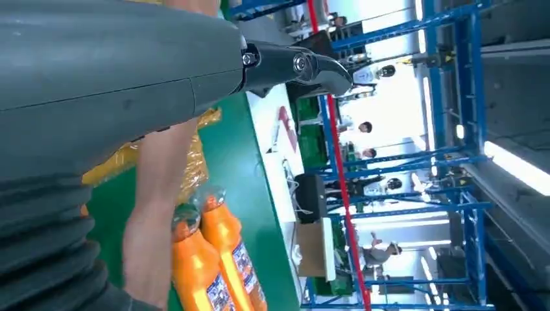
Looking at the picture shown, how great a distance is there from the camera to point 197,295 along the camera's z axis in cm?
40.0

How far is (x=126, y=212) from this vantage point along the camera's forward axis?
372 mm

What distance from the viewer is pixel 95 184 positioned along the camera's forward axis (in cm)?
33.0

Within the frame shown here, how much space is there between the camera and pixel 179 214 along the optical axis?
1.412 feet
